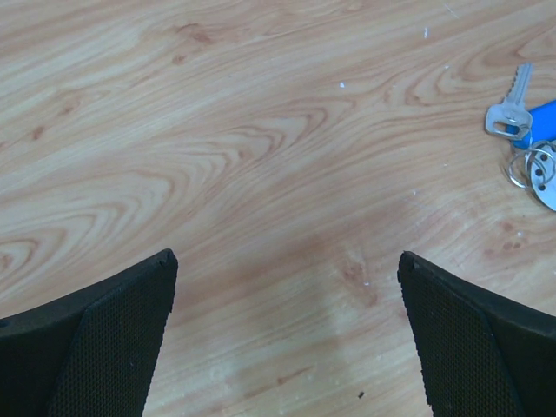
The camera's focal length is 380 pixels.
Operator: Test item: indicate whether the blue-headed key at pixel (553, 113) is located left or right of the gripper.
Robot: Right
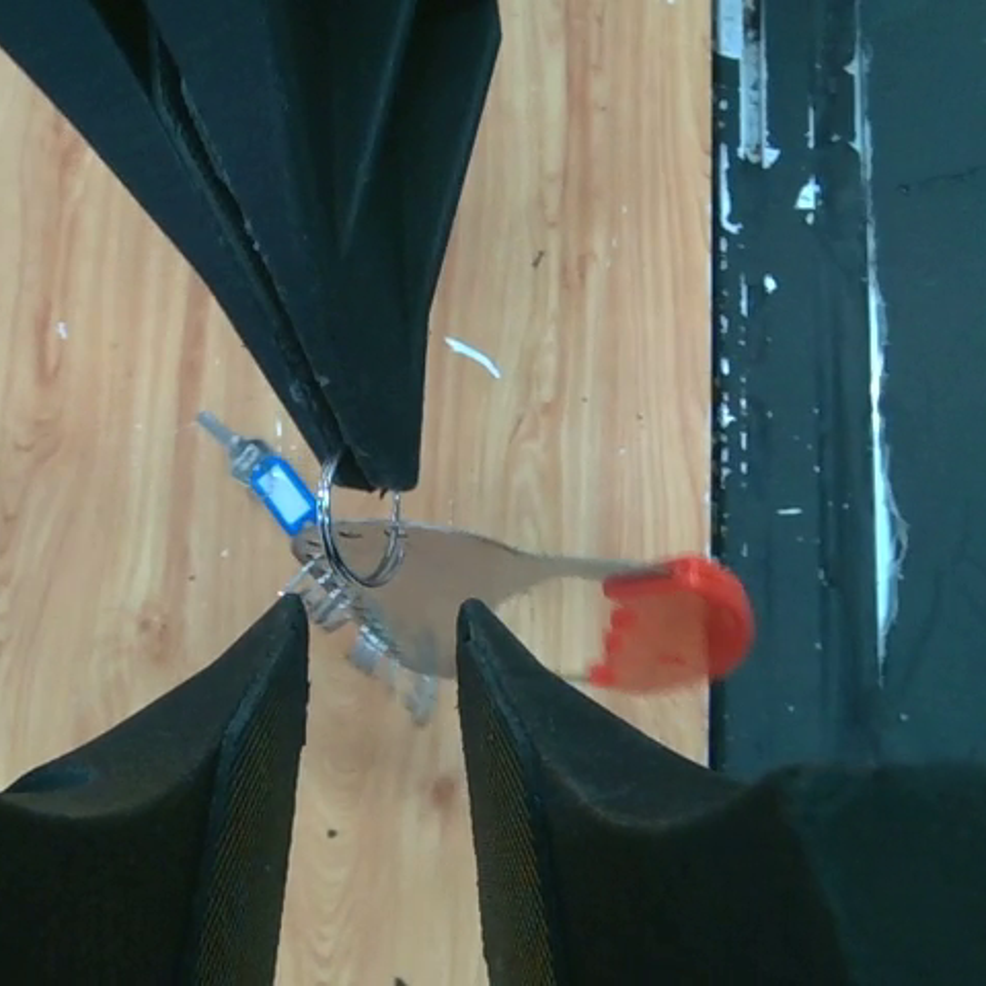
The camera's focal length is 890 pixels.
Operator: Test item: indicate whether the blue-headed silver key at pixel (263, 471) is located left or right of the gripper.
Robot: Left
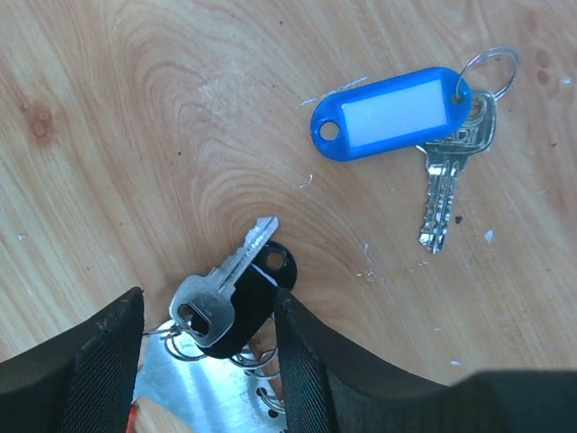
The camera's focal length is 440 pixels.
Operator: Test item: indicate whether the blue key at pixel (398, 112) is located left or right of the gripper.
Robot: Right
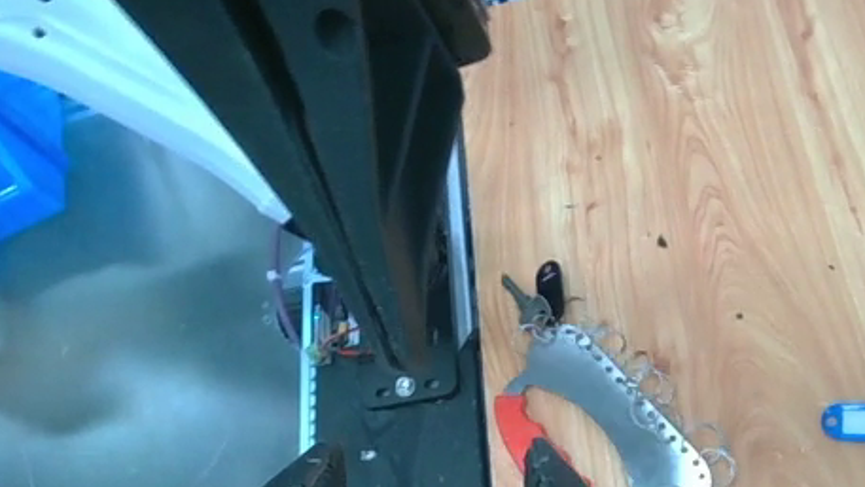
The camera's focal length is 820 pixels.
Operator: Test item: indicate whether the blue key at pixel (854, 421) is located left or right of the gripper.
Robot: Right
